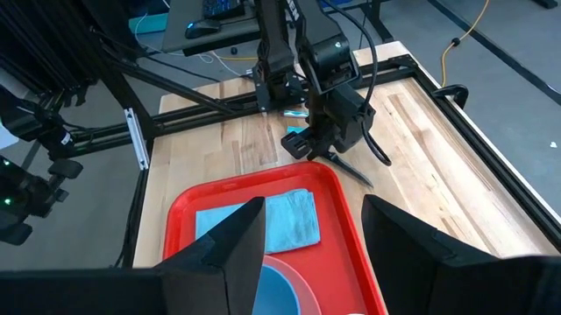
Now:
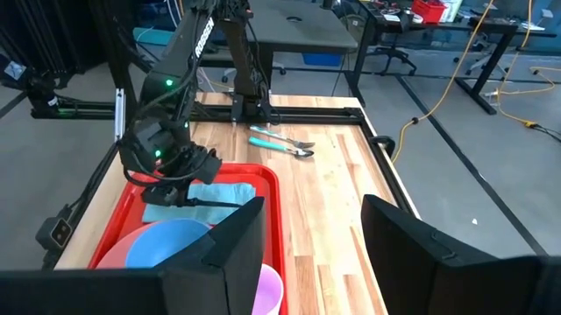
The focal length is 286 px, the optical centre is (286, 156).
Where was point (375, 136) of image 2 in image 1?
[439, 87]
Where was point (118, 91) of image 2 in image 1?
[127, 111]
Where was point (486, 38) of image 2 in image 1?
out of view
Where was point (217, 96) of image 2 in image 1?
[236, 83]
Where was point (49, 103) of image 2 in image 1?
[62, 142]
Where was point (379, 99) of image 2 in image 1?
[408, 27]
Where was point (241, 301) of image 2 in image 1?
on the gripper
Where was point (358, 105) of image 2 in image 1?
[404, 51]
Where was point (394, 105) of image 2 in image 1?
[427, 29]
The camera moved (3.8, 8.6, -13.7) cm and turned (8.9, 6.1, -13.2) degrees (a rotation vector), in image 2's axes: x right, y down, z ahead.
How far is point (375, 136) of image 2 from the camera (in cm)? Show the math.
Same point in image 1: (439, 87)
Lens distortion: small
With the camera's turn undone = (439, 87) rotated by (-8.9, -6.1, 13.2) degrees = (406, 165)
Parallax in x = 406 - 375 = 31 px
Pixels from centre = 406 - 286 = 120 px
Depth = (focal length × move right - pixels from centre × move ahead) / parallax = (286 × 3.8 - 120 × (-13.7)) / 31 = (1086.8 - (-1644)) / 31 = 2730.8 / 31 = 88.1 cm
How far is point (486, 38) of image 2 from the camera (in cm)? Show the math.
Same point in image 1: out of view, so can't triangulate
Depth by eye ≈ 344.0 cm
